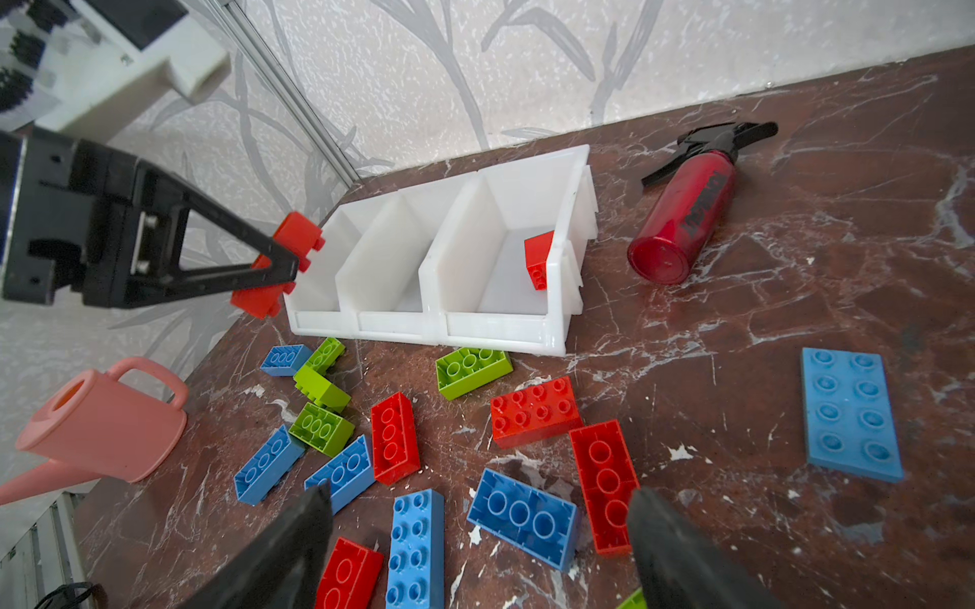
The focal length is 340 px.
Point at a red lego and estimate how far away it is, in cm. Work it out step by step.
Position in the image: (536, 413)
Endpoints: (492, 426), (574, 401)
Size in the image = √((574 - 492)² + (426 - 401)²) = 86 px
Actual size ≈ 6.2 cm
Depth = focal length · actual size / size in the image = 340 · 6.2 / 86 = 24.5 cm
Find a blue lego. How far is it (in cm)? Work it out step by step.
Position in the image: (851, 436)
Endpoints: (848, 351), (855, 474)
Size in the image = √((855 - 848)² + (474 - 351)²) = 123 px
Actual size ≈ 6.4 cm
Depth = focal length · actual size / size in the image = 340 · 6.4 / 123 = 17.7 cm
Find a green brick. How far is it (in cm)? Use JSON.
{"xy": [320, 428], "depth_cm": 33.3}
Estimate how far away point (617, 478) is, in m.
0.203
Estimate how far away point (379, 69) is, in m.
0.615
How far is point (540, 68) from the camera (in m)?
0.498
